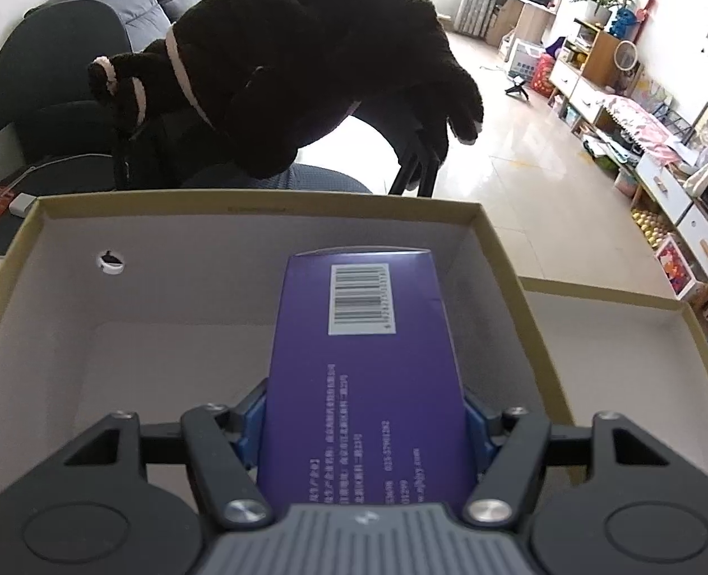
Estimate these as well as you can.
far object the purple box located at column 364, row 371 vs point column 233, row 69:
point column 233, row 69
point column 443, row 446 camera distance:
10 centimetres
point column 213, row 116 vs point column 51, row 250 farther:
point column 213, row 116
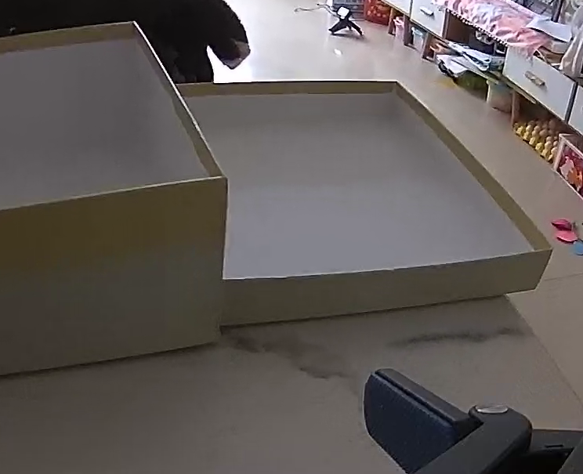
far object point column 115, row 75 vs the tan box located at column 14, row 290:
point column 115, row 75
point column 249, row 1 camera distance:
388 centimetres
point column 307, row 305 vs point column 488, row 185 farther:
point column 488, row 185
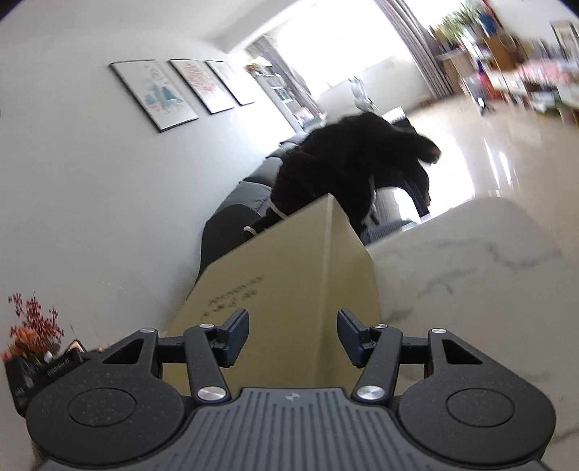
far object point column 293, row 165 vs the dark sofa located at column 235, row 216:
the dark sofa located at column 235, row 216
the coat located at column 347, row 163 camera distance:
83 centimetres
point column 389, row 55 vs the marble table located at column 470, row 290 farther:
point column 389, row 55
